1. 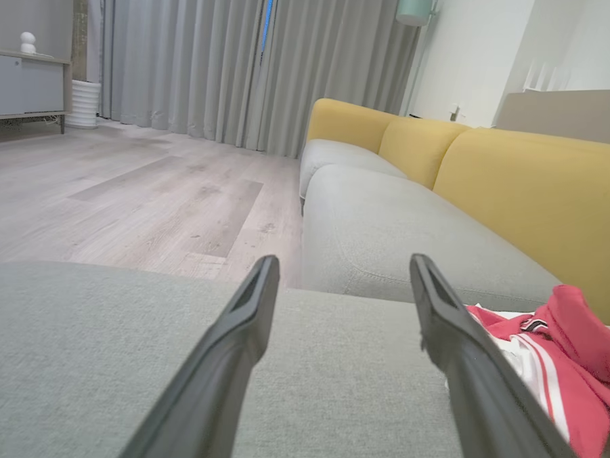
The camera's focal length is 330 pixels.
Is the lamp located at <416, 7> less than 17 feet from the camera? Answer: yes
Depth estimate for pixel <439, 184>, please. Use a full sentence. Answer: Pixel <439, 184> has a depth from the camera of 5.1 feet.
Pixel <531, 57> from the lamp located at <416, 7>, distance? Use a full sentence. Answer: The real-world distance between pixel <531, 57> and the lamp located at <416, 7> is approximately 4.9 feet.
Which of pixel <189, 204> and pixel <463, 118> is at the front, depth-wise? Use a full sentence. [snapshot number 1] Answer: Of the two, pixel <189, 204> and pixel <463, 118>, the one nearest the camera is pixel <189, 204>.
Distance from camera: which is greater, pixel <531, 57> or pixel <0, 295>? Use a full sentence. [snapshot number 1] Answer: From the camera's viewpoint, the farther of pixel <531, 57> and pixel <0, 295> is pixel <531, 57>.
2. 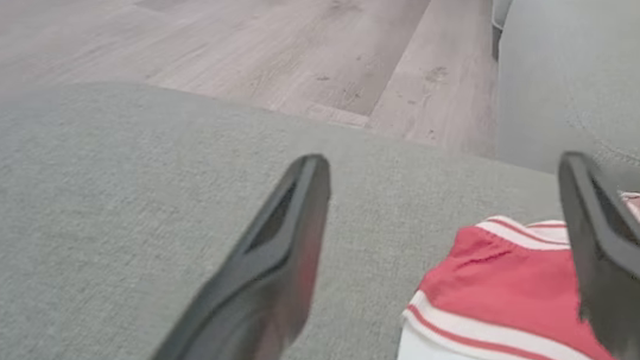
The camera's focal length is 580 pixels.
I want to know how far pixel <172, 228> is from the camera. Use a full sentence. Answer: Measured from the camera, pixel <172, 228> is 1.0 feet away.
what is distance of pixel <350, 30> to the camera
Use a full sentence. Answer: From the viewpoint of this photo, pixel <350, 30> is 5.8 feet away.
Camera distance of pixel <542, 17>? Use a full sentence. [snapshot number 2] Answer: The camera's distance to pixel <542, 17> comes out to 3.4 feet.
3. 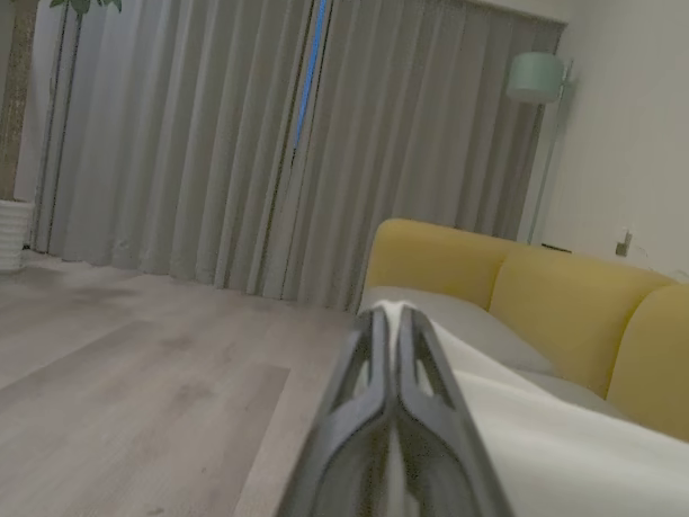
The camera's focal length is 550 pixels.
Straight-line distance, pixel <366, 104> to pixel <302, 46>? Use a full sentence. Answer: A straight line from pixel <366, 104> to pixel <302, 46> would be 1.7 feet long.
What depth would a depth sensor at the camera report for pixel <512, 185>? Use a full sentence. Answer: The range from the camera to pixel <512, 185> is 11.5 feet.
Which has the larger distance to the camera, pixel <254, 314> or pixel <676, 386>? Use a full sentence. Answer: Between pixel <254, 314> and pixel <676, 386>, the one lying at greater depth is pixel <254, 314>.
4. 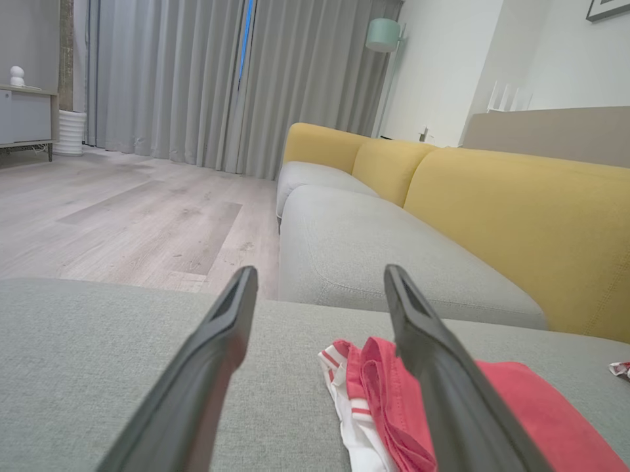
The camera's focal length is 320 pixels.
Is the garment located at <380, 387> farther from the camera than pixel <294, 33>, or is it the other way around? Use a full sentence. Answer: In terms of distance to the camera, between the garment located at <380, 387> and pixel <294, 33> the larger belongs to pixel <294, 33>.
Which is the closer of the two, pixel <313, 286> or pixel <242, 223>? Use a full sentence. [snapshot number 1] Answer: For pixel <313, 286> versus pixel <242, 223>, closer to the camera is pixel <313, 286>.
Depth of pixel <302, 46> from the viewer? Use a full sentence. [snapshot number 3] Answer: The photo places pixel <302, 46> at a depth of 11.3 feet.
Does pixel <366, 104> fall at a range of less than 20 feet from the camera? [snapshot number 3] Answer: yes
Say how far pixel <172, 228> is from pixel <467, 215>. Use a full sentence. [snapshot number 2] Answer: The 3D distance between pixel <172, 228> and pixel <467, 215> comes to 0.5 feet.
